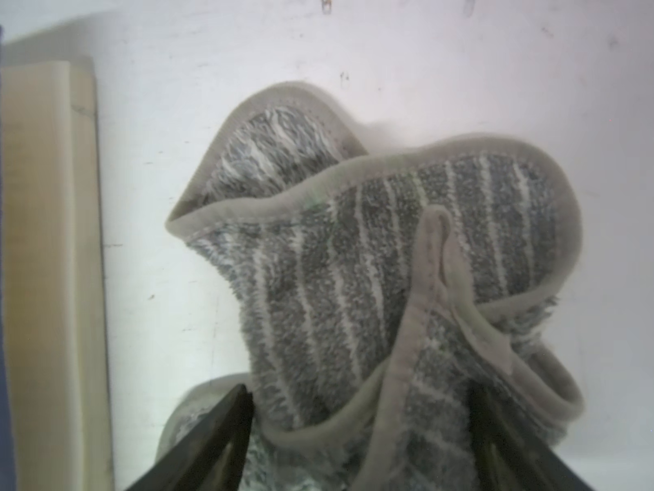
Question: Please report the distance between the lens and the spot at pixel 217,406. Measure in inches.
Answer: I'd estimate 3.3 in.

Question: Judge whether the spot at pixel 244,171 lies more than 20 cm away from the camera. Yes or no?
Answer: no

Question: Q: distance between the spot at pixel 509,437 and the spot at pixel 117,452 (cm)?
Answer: 15.0 cm or so.

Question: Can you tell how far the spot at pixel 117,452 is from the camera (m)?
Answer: 0.123 m.

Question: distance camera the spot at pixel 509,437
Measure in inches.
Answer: The depth is 2.6 in.

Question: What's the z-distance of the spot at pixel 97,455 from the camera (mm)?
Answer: 118 mm.

